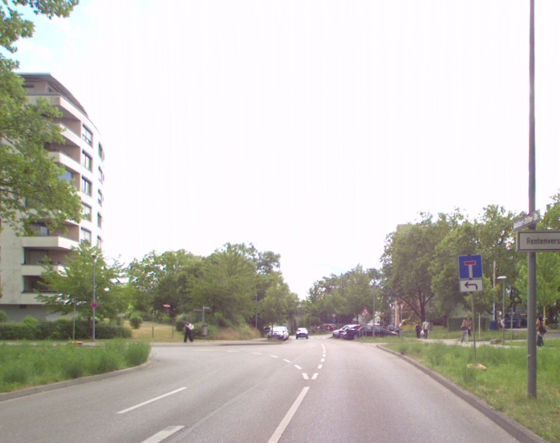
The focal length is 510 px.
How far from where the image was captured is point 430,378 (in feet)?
39.1

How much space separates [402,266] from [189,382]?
207ft

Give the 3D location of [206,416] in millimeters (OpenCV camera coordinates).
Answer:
(-1113, 2971, 7677)

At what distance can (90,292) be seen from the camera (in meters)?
37.4

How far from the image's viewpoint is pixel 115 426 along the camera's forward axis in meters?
7.14

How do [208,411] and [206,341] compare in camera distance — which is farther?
[206,341]

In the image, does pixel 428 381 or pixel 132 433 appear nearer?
pixel 132 433

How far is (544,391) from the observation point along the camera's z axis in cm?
811

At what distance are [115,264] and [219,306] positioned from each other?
9.61 metres

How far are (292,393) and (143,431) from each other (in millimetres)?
3769

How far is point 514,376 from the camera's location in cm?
966

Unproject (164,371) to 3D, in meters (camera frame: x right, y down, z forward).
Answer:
(-3.31, 4.38, 14.95)

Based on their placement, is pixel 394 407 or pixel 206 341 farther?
pixel 206 341

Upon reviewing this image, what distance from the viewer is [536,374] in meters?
9.87

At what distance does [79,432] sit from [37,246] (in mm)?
50390

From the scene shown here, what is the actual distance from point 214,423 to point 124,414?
1.78m

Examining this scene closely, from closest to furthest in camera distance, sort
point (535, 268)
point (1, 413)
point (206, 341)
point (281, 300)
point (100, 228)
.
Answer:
point (1, 413) < point (535, 268) < point (206, 341) < point (281, 300) < point (100, 228)

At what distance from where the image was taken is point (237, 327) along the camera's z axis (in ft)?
170

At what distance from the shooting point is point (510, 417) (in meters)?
6.27

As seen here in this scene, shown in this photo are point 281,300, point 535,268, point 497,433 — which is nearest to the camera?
point 497,433

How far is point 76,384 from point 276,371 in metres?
5.23

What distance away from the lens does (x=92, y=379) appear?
12837 millimetres

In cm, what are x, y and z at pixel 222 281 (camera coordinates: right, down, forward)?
(-498, 551, 4705)
